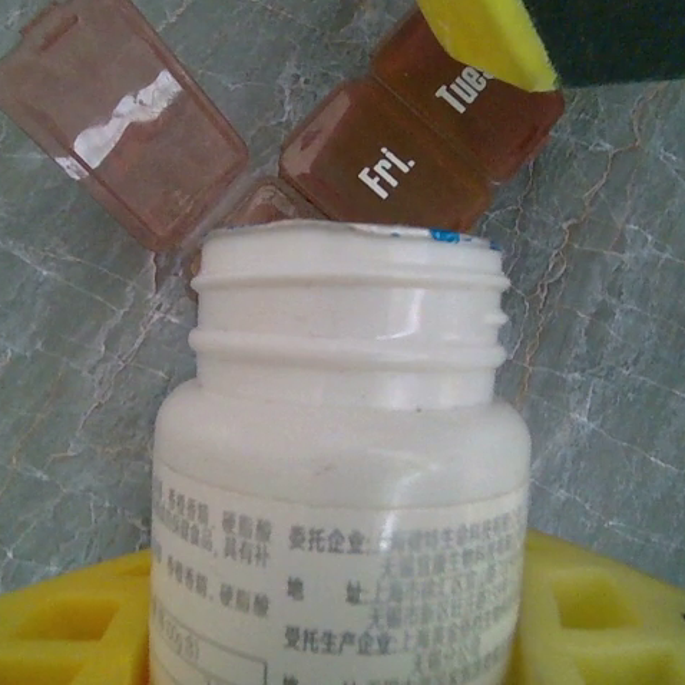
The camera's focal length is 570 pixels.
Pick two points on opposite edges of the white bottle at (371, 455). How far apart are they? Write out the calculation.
Physical span ≈ 4.2 cm
Endpoints: (155, 451), (528, 458)
Apparent span = √((528 - 155)² + (458 - 451)²) = 373 px
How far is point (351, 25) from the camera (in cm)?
14.0
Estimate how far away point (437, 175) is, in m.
0.11
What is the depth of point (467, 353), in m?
0.06
